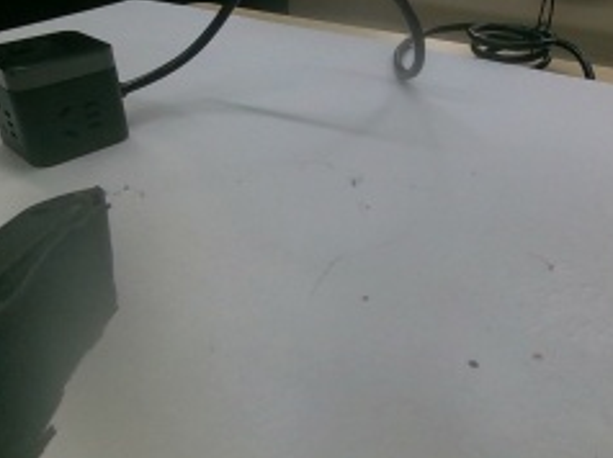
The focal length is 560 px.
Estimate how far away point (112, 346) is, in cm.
19.3
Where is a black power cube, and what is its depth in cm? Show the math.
Position in the image: (50, 73)
Opposite edges: (39, 36), (70, 159)
Span in pixels = sqrt((70 - 39)**2 + (159 - 36)**2) = 127 px
True span ~ 7.1 cm
Depth = focal length * true span / span in pixels = 560 * 7.1 / 127 = 31.3 cm
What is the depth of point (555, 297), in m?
0.208
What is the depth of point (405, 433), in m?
0.160
